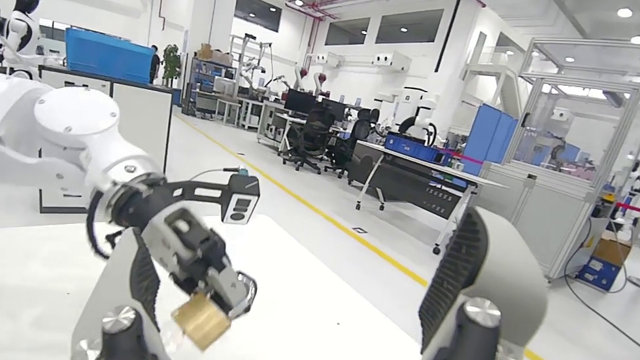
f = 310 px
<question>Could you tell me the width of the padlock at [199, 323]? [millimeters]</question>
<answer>45 millimeters.</answer>
